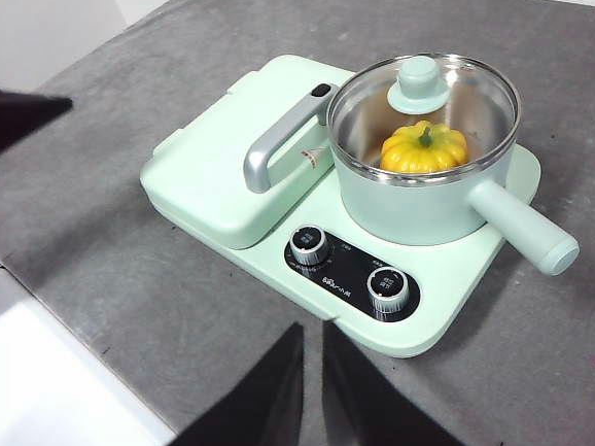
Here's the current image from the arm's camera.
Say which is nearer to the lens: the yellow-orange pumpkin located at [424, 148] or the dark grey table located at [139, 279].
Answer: yellow-orange pumpkin
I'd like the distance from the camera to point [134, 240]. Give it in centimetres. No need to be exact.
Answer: 56
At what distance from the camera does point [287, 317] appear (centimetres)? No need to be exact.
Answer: 45
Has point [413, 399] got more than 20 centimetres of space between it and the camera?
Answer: yep
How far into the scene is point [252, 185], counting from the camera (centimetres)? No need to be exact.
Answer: 44
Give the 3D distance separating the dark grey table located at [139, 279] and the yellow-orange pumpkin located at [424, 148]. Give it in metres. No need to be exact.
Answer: 0.33
